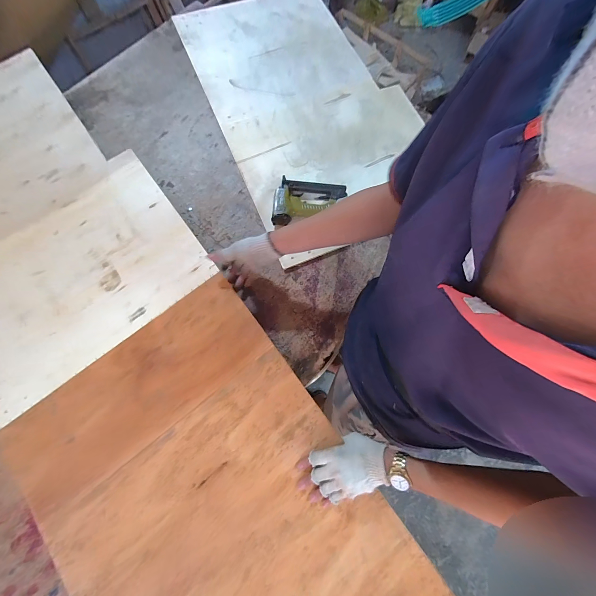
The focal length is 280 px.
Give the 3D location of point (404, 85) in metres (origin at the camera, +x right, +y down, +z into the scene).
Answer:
(0.554, -1.103, 1.426)

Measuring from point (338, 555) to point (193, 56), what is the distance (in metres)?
1.305

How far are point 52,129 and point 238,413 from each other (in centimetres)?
88.9

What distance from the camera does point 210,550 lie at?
0.503m

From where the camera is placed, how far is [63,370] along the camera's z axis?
0.590 m

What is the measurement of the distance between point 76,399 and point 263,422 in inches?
15.57

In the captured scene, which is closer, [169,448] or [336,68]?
[169,448]

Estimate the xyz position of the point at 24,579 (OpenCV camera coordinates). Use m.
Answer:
(-0.506, 0.521, 0.509)

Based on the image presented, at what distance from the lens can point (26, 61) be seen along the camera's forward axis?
795mm

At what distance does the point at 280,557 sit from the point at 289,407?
256 millimetres

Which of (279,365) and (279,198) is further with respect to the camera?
(279,198)

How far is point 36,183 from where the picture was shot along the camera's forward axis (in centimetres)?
70.1

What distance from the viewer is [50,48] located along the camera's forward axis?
1145mm

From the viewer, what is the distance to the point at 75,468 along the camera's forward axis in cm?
54.5

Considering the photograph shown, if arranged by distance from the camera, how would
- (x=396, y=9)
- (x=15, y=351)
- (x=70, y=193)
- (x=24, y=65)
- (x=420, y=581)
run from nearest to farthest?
(x=420, y=581), (x=15, y=351), (x=70, y=193), (x=24, y=65), (x=396, y=9)

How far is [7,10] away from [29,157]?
774 mm

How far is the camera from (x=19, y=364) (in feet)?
1.944

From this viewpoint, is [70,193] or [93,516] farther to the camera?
[70,193]

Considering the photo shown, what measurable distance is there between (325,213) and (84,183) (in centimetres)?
61.2

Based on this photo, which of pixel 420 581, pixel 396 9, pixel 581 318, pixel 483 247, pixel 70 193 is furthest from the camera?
pixel 396 9

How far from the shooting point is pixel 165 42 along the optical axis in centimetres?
83.0

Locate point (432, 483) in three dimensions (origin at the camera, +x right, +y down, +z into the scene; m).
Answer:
(0.206, 0.283, 0.420)

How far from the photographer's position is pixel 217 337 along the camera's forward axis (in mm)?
588
